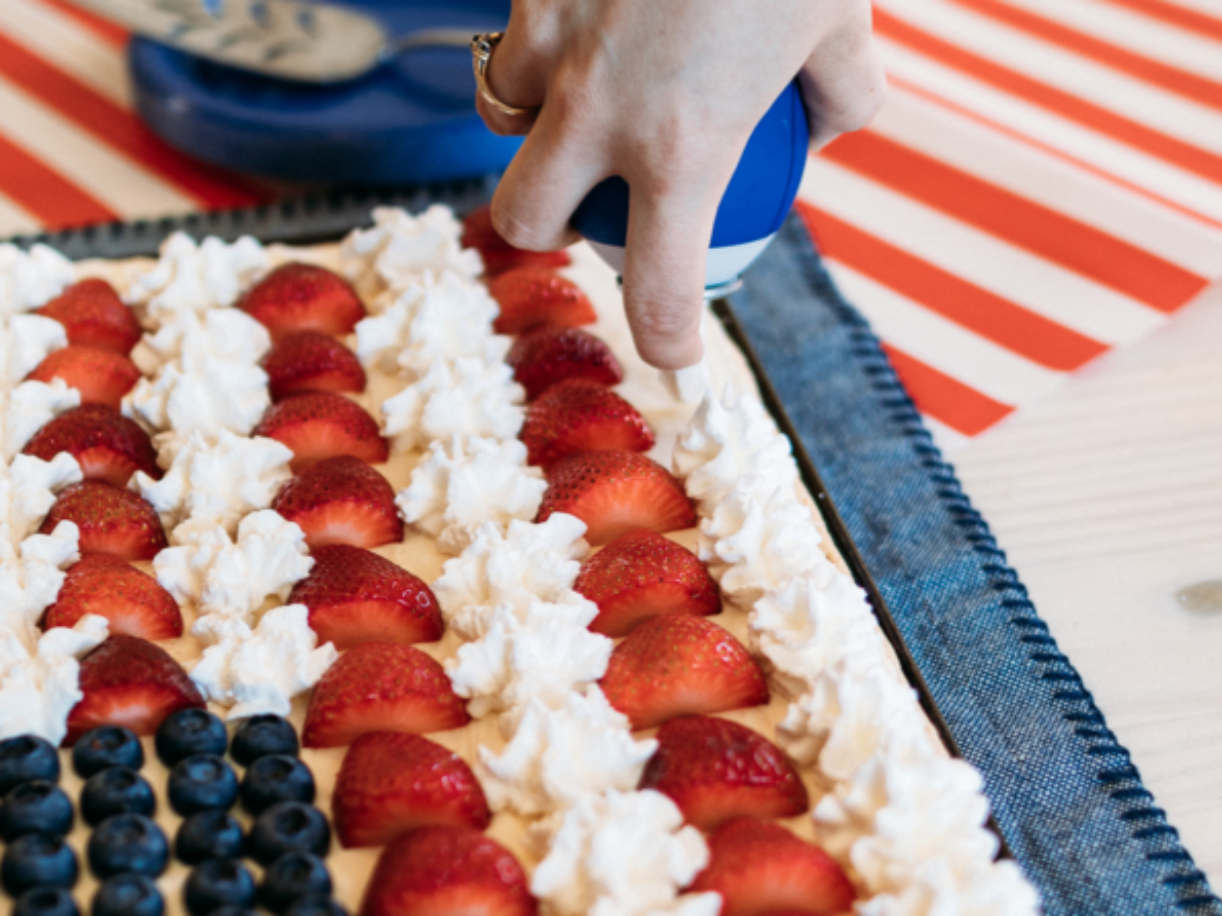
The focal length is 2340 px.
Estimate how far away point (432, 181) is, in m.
0.762
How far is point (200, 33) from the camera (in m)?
0.773
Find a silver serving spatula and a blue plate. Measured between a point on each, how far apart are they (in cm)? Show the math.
Silver serving spatula: at (251, 27), depth: about 78.4 cm
Blue plate: at (339, 116), depth: about 76.9 cm
Gap in the image plane: about 4.5 cm
Depth gap = 78.4 - 76.9 = 1.5 cm
Straight-line distance = sqrt(gap in the image plane^2 + depth gap^2) = sqrt(4.5^2 + 1.5^2) = 4.7 cm
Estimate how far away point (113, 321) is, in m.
0.669
